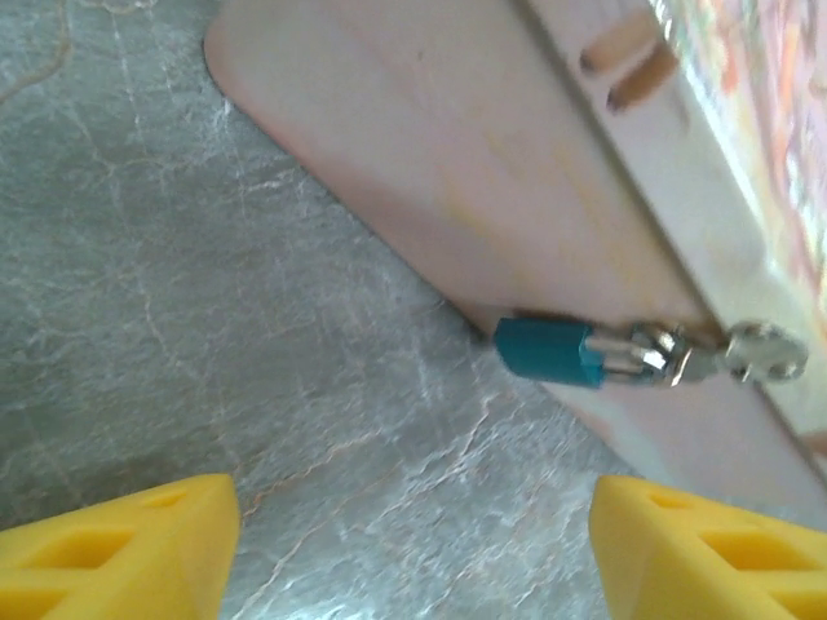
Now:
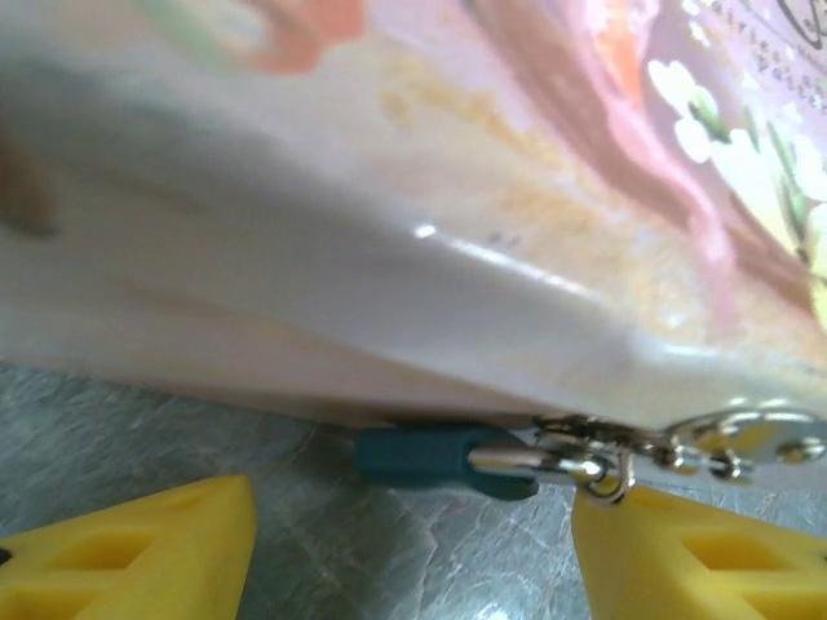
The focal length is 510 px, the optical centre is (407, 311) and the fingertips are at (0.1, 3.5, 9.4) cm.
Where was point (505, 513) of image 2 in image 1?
[529, 419]
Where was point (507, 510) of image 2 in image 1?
[531, 418]
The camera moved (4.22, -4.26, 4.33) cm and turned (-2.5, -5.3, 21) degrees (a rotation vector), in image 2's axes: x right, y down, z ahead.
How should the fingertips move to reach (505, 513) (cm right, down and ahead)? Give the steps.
In image 1: (529, 419)
Lens distortion: small
With the camera's turn undone = (529, 419) rotated by (2.5, 5.3, -21) degrees = (606, 339)
Parallax in y = 339 - 513 = -174 px
Pixels from centre = 339 - 311 = 28 px
Depth = (focal length * move down - pixels from centre * move ahead) / parallax = (510 * (-4.26) - 28 * 4.33) / (-174) = (-2172.6 - 121.24) / (-174) = -2293.84 / (-174) = 13.2 cm
Right of the camera = (x - centre x) * depth / focal length = (505 - 407) * 13.2 / 510 = 2.5 cm
Down from the camera = (y - centre y) * depth / focal length = (513 - 311) * 13.2 / 510 = 5.2 cm
Offset = (right, down, depth) - fingertips = (2.5, 5.2, 13.2) - (0.1, 3.5, 9.4) = (2.4, 1.7, 3.8) cm
Between the fingers? no
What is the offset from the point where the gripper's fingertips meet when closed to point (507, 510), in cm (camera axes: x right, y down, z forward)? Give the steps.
In image 1: (531, 418)
Lens distortion: small
With the camera's turn undone = (531, 418) rotated by (2.5, 5.3, -21) degrees = (607, 337)
Parallax in y = 337 - 510 = -173 px
Pixels from centre = 337 - 311 = 26 px
Depth = (focal length * move down - pixels from centre * move ahead) / parallax = (510 * (-4.26) - 26 * 4.33) / (-173) = (-2172.6 - 112.58) / (-173) = -2285.18 / (-173) = 13.2 cm
Right of the camera = (x - centre x) * depth / focal length = (507 - 407) * 13.2 / 510 = 2.6 cm
Down from the camera = (y - centre y) * depth / focal length = (510 - 311) * 13.2 / 510 = 5.2 cm
Offset = (right, down, depth) - fingertips = (2.6, 5.2, 13.2) - (0.1, 3.5, 9.4) = (2.5, 1.7, 3.8) cm
Between the fingers? no
